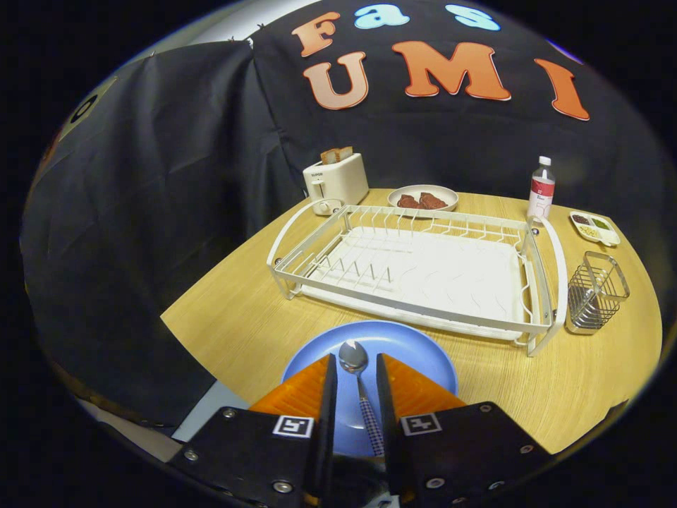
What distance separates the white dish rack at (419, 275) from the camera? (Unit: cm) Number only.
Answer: 37.5
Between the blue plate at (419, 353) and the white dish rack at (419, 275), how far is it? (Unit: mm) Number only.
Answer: 165
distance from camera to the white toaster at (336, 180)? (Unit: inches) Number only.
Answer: 22.9
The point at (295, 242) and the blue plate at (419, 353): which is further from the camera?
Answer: point at (295, 242)
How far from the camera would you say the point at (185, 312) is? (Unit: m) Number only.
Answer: 0.422
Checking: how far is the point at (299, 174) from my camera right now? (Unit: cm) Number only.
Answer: 101.2
